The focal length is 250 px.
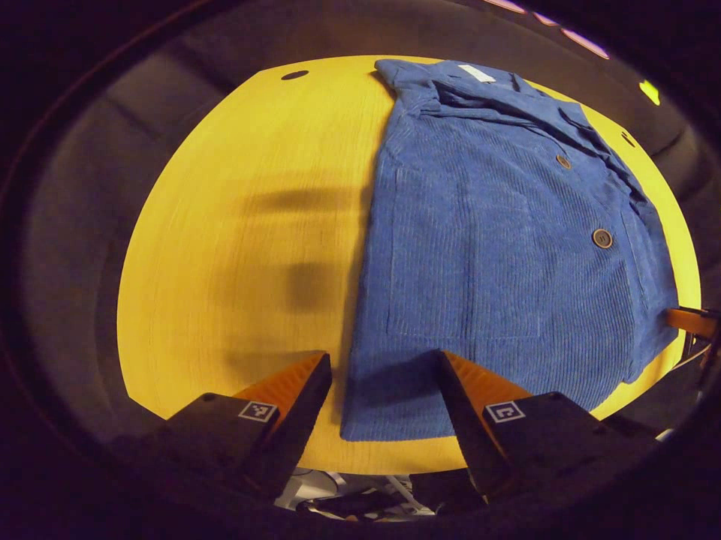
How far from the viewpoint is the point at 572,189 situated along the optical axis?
16.2 centimetres

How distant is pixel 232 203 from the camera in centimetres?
19.9

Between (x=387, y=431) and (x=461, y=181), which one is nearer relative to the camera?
(x=387, y=431)

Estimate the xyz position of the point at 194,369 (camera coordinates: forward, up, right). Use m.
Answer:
(0.163, -0.100, -0.154)

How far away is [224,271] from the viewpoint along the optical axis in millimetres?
182

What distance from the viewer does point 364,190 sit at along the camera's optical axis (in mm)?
187

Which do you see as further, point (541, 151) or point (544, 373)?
point (541, 151)

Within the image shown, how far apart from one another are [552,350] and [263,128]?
15.59 inches

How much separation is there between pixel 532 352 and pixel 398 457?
0.470ft

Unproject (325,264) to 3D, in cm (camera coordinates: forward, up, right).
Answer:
(17.4, 0.5, -2.6)

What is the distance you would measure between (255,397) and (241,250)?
137 millimetres

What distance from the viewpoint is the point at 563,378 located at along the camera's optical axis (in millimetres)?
125

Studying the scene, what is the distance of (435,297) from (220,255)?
181 millimetres

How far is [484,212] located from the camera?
0.17 m

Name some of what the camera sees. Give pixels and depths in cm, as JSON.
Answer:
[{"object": "yellow wooden table", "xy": [239, 247], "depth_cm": 18.6}, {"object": "blue corduroy jacket", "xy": [503, 247], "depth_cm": 16.1}]

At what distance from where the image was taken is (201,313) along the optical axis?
175 millimetres

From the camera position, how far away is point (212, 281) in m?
0.18

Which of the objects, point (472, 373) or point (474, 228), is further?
point (474, 228)
